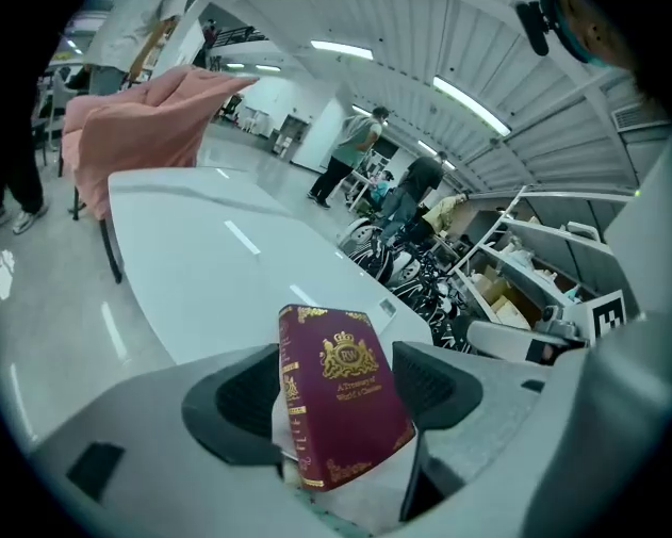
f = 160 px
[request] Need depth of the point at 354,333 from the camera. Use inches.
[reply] 9.7 in.
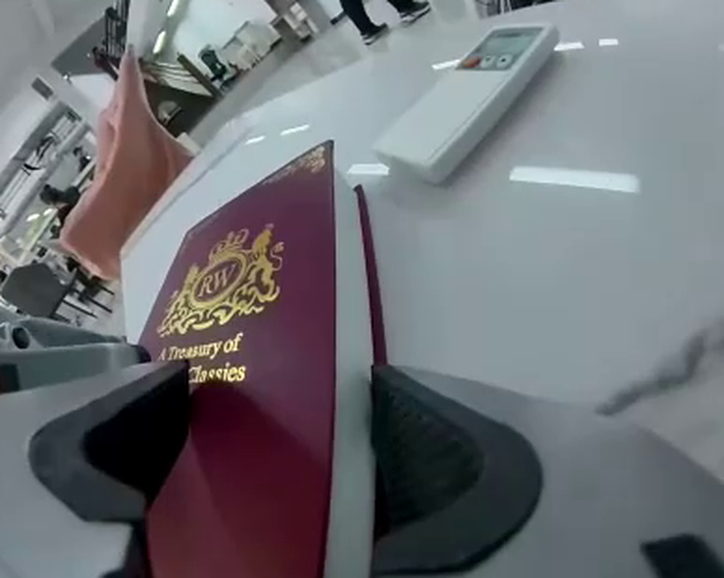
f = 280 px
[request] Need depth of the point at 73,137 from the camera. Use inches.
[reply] 72.0 in.
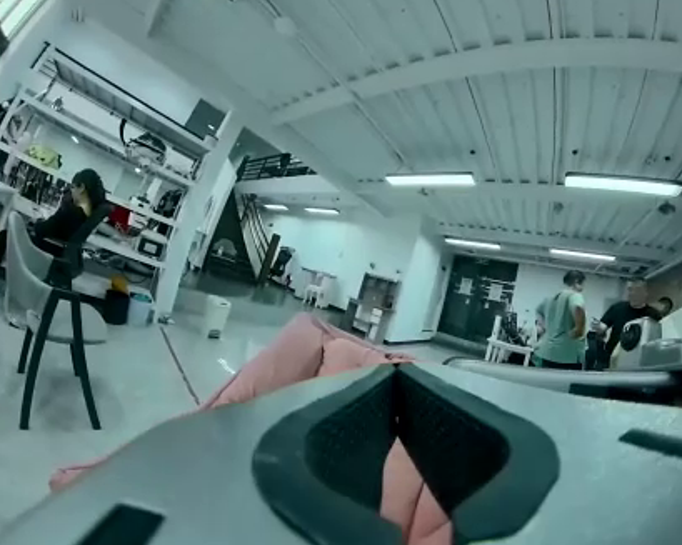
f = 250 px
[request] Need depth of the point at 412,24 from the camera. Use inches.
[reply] 50.8 in.
